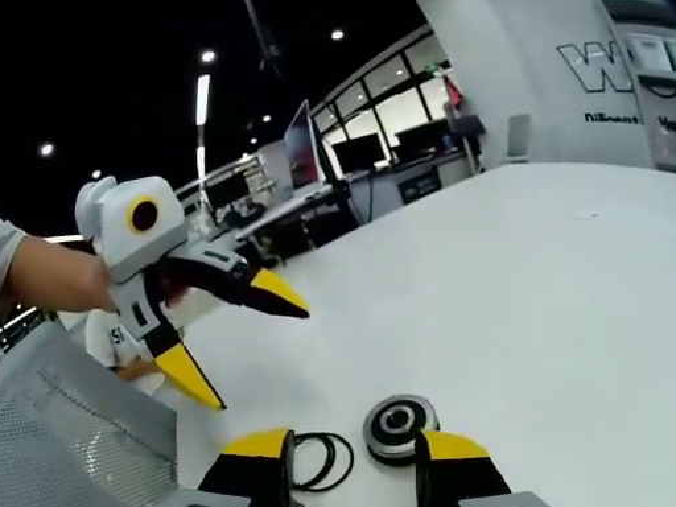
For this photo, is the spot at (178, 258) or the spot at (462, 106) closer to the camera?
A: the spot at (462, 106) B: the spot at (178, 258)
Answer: B
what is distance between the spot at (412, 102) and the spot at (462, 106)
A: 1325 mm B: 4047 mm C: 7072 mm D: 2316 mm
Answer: A
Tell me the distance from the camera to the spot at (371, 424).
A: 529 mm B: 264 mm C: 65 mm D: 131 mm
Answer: D
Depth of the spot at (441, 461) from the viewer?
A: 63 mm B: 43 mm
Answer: A
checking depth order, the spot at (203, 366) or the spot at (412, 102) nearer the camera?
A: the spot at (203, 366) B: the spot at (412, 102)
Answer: A
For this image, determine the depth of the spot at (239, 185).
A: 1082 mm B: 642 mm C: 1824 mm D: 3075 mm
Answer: D
